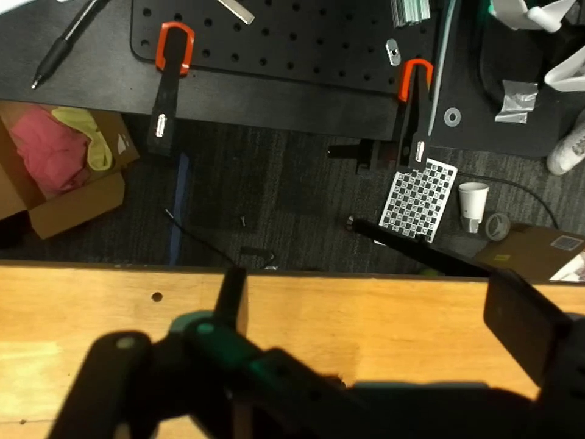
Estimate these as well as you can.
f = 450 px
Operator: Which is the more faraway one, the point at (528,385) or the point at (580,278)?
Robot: The point at (580,278)
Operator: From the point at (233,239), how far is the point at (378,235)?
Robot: 44.2 cm
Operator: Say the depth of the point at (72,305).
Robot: 38.8 cm
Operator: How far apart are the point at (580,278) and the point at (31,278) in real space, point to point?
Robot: 148.9 cm
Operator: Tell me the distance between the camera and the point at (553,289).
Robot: 52.5 cm
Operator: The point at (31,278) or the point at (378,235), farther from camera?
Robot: The point at (378,235)
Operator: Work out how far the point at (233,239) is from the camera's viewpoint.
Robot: 137.7 cm
